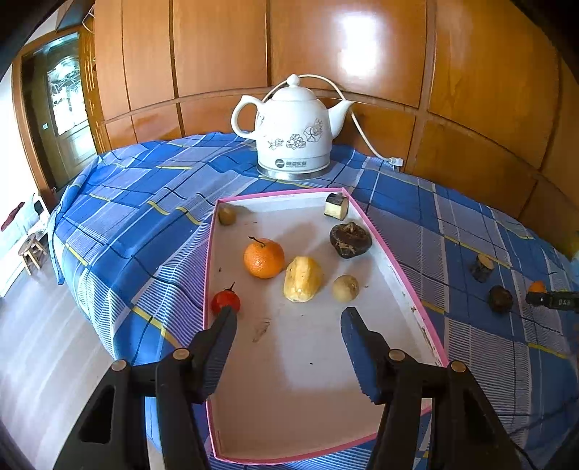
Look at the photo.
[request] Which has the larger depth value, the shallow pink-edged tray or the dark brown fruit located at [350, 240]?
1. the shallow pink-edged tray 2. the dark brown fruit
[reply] 2
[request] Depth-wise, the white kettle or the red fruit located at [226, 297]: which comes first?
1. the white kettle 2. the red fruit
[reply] 2
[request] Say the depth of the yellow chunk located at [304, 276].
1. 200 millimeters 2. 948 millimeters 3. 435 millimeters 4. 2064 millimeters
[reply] 1
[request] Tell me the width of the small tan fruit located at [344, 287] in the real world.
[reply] 25 millimeters
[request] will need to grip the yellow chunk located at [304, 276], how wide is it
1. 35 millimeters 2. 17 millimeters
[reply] 1
